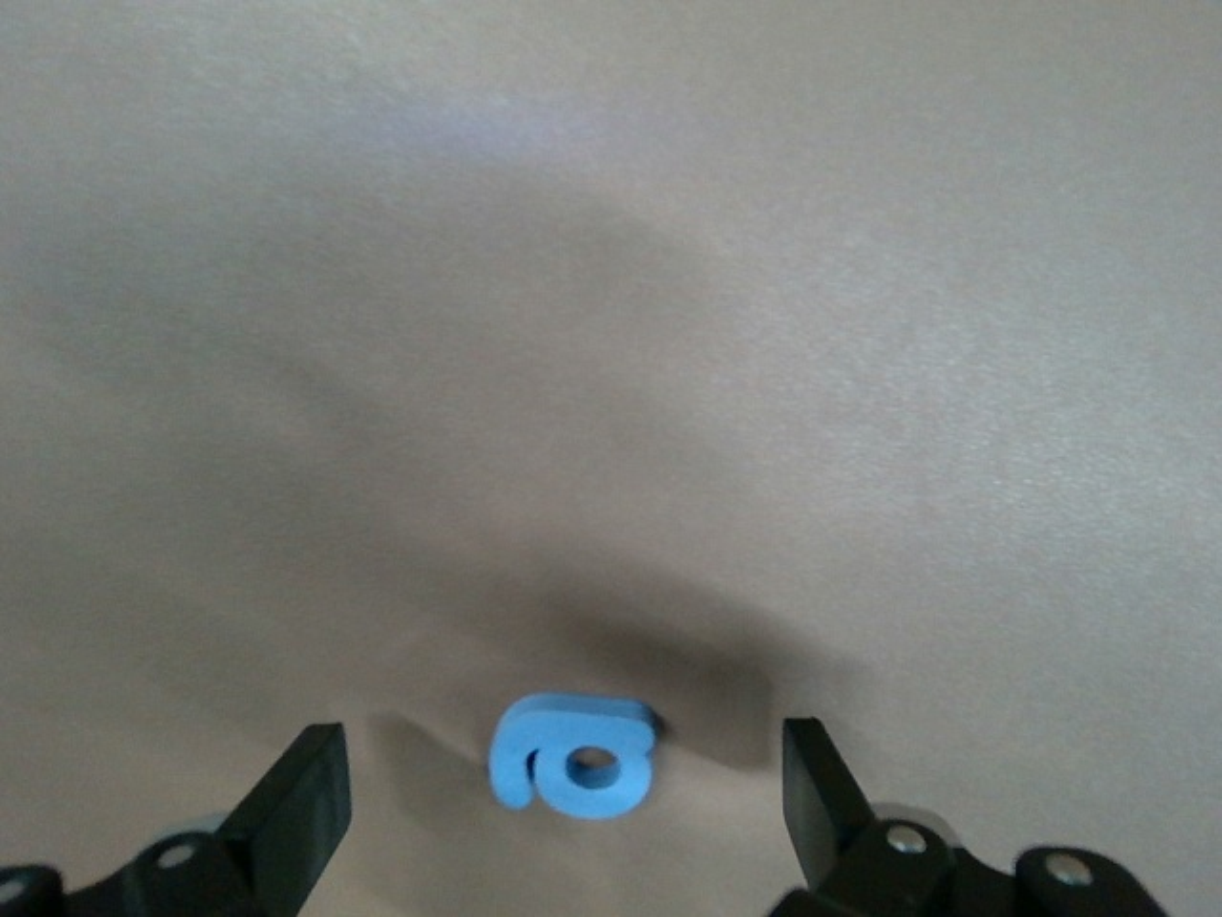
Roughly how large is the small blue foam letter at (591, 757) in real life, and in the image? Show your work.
Actual size ≈ 3.2 cm
Opposite edges: (492, 748), (650, 763)
Size in the image = √((650 − 492)² + (763 − 748)²) = 159 px
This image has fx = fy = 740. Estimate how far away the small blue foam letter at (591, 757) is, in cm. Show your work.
Depth = focal length × actual size / size in the image = 740 × 3.2 / 159 = 14.9 cm
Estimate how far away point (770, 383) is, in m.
0.142
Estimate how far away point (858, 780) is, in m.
0.156
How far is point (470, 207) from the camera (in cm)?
13.8
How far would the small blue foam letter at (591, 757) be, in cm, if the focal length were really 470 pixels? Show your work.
Depth = focal length × actual size / size in the image = 470 × 3.2 / 159 = 9.5 cm
